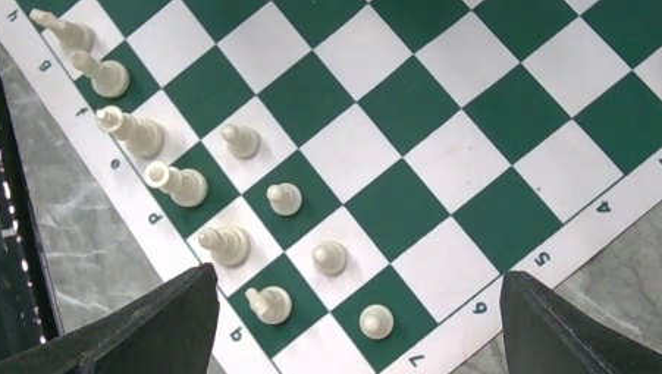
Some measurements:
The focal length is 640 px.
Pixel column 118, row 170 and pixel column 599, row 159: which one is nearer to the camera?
Should be pixel column 599, row 159.
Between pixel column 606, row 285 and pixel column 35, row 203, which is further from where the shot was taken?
Pixel column 35, row 203 is further away.
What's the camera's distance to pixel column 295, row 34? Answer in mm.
Approximately 335 mm.
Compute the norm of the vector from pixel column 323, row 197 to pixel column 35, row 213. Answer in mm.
Roughly 157 mm in a straight line.
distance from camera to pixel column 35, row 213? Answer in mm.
Roughly 350 mm from the viewpoint.
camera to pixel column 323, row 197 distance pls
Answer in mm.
316 mm.
